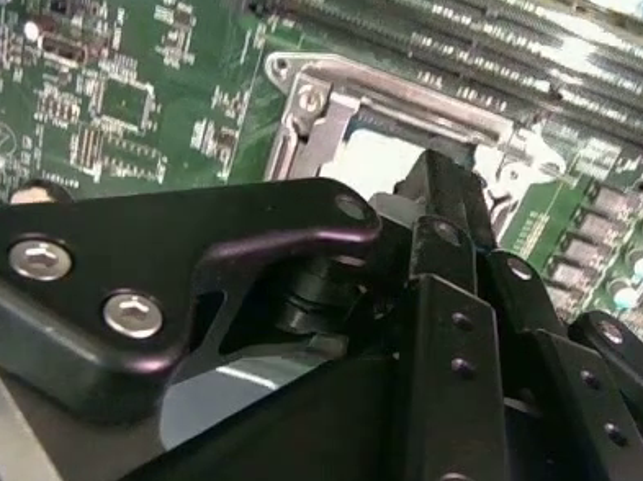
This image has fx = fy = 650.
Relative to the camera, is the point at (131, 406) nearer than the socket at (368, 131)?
Yes

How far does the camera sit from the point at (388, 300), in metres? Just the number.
0.111

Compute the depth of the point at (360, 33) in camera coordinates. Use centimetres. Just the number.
19.8

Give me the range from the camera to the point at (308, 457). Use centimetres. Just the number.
7.0

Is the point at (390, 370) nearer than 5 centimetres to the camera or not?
No

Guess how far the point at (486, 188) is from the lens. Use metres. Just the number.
0.213

